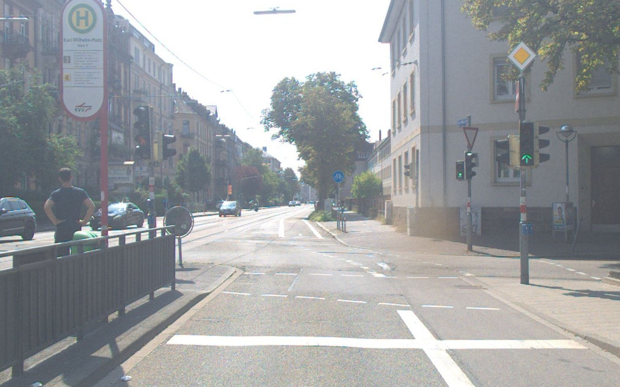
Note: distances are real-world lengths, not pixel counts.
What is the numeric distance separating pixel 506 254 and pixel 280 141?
50.8 m

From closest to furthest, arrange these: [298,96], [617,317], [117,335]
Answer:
[117,335] → [617,317] → [298,96]

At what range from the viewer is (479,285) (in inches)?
508

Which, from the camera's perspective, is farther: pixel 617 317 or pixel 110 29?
pixel 617 317

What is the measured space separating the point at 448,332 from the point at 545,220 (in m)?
18.1

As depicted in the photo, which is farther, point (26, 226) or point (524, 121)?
point (26, 226)

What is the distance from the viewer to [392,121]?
37664 millimetres

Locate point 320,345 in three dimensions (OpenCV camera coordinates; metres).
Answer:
(0.11, 1.57, 7.39)

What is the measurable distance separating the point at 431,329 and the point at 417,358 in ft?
5.60

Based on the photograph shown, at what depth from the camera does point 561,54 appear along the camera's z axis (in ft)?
67.6

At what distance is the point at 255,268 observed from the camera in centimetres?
1532

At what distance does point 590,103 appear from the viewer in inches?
945

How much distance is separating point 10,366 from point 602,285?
1052 cm

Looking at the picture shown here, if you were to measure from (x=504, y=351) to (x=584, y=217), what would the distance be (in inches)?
759

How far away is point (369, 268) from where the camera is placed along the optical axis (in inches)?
632

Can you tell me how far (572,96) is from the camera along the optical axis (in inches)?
969

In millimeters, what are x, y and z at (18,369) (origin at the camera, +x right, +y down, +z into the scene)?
(-2299, 1325, 5540)

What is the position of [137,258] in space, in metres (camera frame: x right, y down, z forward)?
(-2.24, 0.81, 9.06)

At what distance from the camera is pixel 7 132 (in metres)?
38.5

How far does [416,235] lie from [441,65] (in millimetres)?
6394

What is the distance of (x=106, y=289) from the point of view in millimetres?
7722

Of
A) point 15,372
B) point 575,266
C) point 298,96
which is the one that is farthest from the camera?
point 298,96
